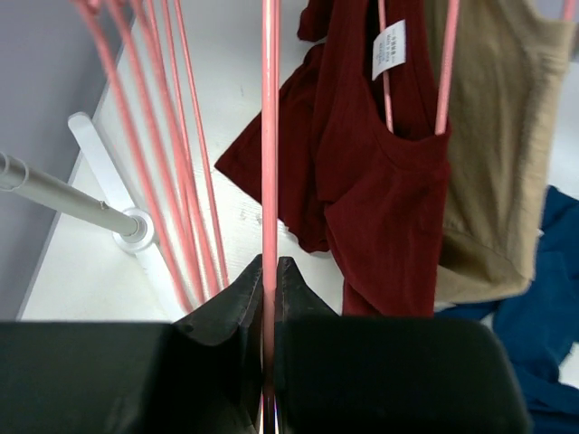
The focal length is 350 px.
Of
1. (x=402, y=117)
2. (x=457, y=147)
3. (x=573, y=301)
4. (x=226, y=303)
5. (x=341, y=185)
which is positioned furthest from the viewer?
(x=573, y=301)

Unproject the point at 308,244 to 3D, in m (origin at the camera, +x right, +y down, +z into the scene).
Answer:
(0.030, 0.030, 0.477)

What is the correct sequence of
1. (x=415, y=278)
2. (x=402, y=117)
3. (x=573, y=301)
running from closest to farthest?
1. (x=415, y=278)
2. (x=402, y=117)
3. (x=573, y=301)

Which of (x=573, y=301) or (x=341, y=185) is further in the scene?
(x=573, y=301)

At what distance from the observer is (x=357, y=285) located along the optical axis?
0.302 metres

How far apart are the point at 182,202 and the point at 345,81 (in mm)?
279

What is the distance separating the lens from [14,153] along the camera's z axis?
42.0 centimetres

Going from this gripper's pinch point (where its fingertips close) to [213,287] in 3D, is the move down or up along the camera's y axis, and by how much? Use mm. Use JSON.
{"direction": "down", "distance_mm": 69}

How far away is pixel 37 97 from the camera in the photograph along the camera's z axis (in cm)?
43.3

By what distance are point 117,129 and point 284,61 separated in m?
0.270

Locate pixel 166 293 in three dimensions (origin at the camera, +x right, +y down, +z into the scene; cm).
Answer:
(-15.2, 9.1, 45.2)

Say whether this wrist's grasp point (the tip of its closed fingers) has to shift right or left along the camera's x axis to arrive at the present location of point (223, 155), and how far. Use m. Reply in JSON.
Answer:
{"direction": "left", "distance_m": 0.083}

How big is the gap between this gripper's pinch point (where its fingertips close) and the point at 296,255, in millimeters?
338

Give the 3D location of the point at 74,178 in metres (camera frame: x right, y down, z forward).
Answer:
(-0.305, -0.063, 0.506)

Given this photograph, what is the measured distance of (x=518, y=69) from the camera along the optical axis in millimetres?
205

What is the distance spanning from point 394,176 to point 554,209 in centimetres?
40.5

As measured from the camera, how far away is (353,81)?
0.976ft

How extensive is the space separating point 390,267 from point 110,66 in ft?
1.661

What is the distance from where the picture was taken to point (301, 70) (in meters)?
0.525

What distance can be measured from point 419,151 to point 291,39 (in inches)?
17.22

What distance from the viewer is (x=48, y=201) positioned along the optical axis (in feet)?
0.873

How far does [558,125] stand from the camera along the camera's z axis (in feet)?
1.745

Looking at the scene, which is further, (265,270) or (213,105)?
(213,105)

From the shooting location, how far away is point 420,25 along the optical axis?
0.211 m

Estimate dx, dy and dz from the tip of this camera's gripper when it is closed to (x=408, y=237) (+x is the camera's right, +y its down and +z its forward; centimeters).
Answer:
(7.9, -0.8, 6.2)

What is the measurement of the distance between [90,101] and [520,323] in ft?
2.184

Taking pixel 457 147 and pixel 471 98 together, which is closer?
pixel 471 98
